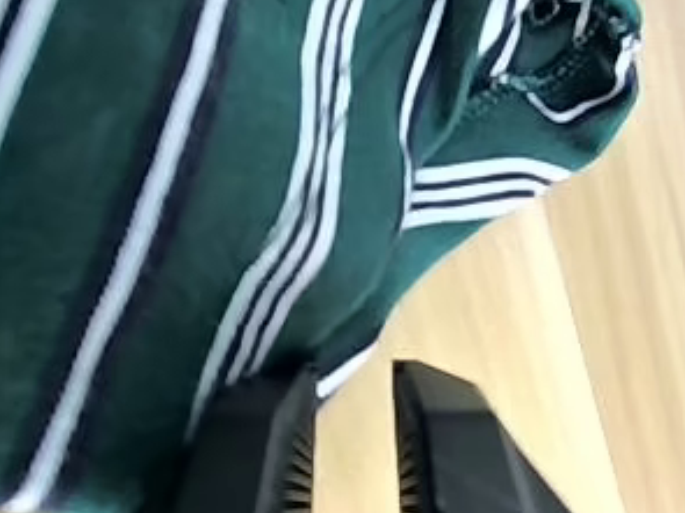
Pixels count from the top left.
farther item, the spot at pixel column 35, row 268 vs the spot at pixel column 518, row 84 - the spot at pixel column 518, row 84
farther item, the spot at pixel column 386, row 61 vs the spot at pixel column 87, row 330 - the spot at pixel column 386, row 61
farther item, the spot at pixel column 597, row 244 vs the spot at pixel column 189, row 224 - the spot at pixel column 597, row 244
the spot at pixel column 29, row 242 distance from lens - 0.080 m
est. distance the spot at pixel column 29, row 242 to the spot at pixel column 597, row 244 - 0.145 m
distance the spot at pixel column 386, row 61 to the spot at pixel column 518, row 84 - 0.033 m
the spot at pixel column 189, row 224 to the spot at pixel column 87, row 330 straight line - 0.019 m
